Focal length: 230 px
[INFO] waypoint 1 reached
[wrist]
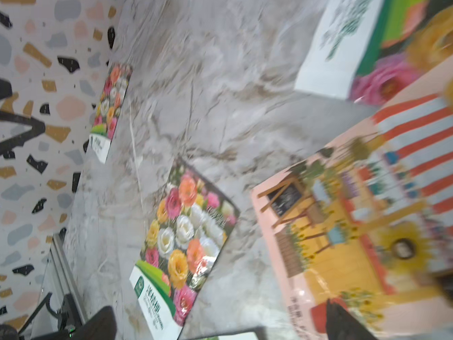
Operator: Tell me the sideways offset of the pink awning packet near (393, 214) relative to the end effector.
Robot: Close to 0.096 m to the right.
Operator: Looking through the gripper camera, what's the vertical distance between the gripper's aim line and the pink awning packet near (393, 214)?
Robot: Nudge it 0.017 m up.
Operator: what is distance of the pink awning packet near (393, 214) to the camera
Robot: 0.129 m, roughly.
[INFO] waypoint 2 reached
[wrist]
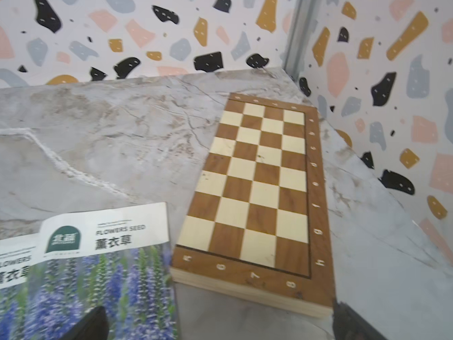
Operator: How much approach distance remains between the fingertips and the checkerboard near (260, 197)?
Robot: I'd say 0.122 m.
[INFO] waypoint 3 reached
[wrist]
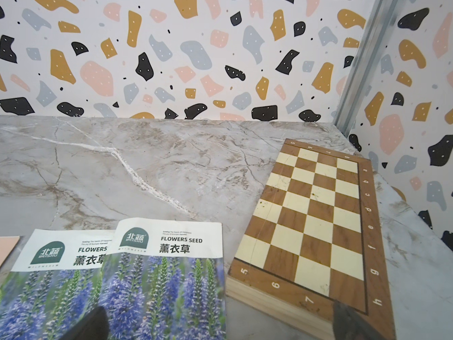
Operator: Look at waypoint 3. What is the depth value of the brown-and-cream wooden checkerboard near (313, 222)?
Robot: Its depth is about 0.227 m.
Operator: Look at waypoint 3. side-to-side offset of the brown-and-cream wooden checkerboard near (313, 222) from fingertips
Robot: Roughly 0.090 m to the right for the brown-and-cream wooden checkerboard near (313, 222).
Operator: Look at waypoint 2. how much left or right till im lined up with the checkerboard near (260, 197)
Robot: It's 0.034 m to the right.
